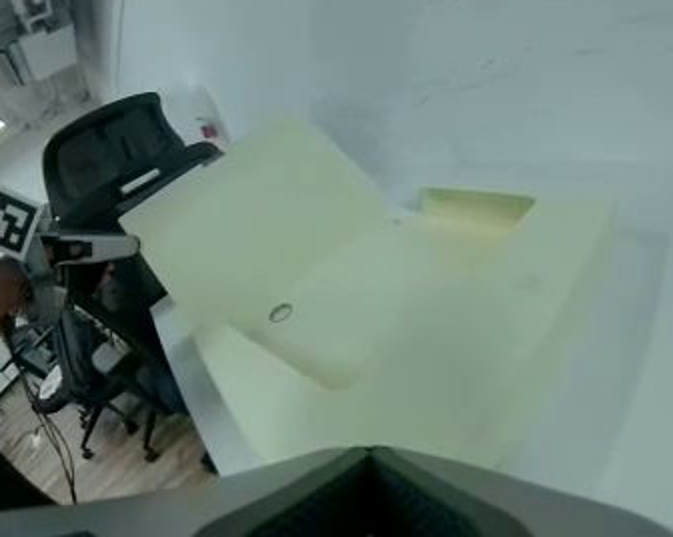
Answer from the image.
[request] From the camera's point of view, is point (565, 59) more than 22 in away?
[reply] no
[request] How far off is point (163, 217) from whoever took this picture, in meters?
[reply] around 0.396 m
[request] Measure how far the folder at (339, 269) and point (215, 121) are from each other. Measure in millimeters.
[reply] around 1321 mm
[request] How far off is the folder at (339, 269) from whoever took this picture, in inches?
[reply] around 14.9 in
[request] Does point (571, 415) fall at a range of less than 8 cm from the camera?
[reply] no
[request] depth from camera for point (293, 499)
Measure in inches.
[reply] around 2.6 in
